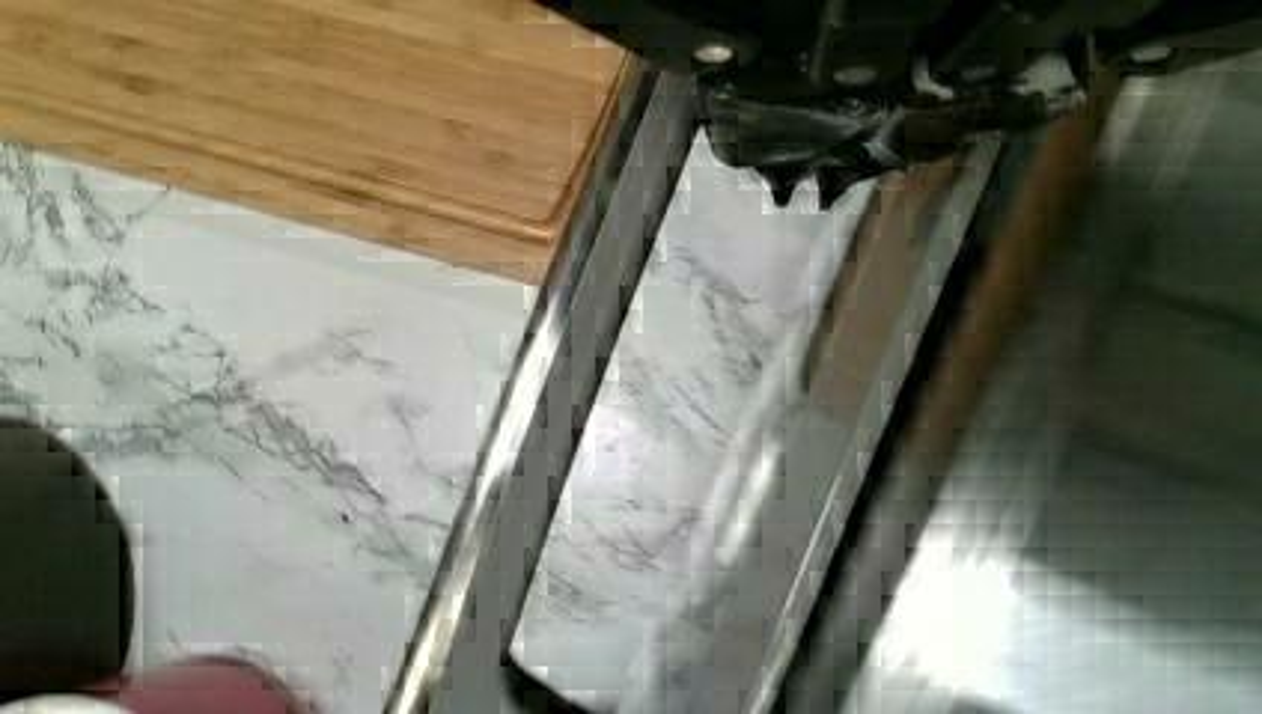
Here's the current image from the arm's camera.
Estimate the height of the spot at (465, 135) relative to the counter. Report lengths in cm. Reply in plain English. It's 1.9 cm up.
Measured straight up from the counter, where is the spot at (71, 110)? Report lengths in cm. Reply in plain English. It's 1.9 cm up.
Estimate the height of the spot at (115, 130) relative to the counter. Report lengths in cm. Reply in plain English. It's 2.0 cm up.
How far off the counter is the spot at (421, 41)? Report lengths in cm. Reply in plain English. It's 2.0 cm up.
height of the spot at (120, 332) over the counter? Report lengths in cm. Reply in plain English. Its height is 0.0 cm.
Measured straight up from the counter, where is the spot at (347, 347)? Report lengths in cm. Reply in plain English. Its height is 0.0 cm.
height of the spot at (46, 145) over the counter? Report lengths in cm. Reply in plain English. Its height is 1.8 cm.
